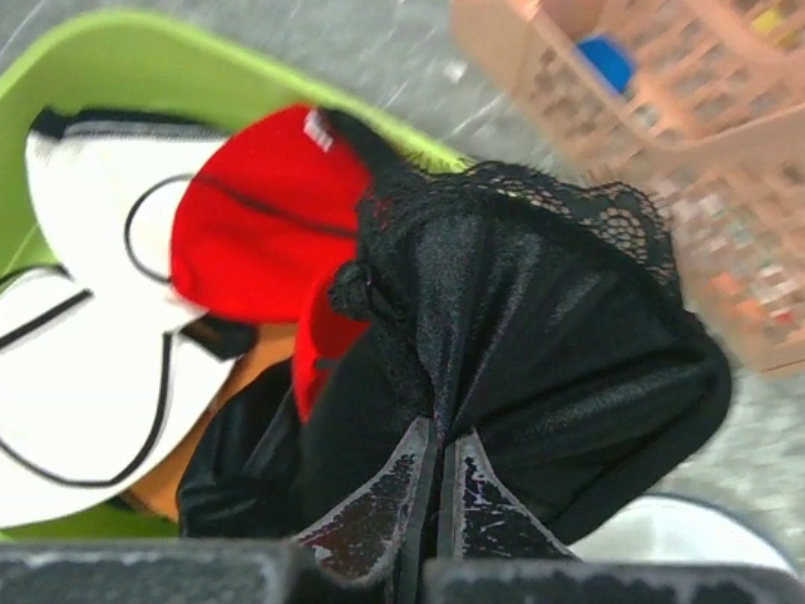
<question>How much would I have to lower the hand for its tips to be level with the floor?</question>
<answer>25.9 centimetres</answer>
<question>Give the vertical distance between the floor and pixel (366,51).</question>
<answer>0.0 centimetres</answer>
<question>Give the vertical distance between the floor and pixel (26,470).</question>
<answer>9.5 centimetres</answer>
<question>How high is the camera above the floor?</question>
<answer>40.9 centimetres</answer>
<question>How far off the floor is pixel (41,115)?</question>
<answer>7.8 centimetres</answer>
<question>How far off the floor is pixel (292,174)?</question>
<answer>6.5 centimetres</answer>
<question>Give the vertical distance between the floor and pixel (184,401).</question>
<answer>6.6 centimetres</answer>
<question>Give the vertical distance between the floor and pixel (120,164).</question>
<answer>5.4 centimetres</answer>
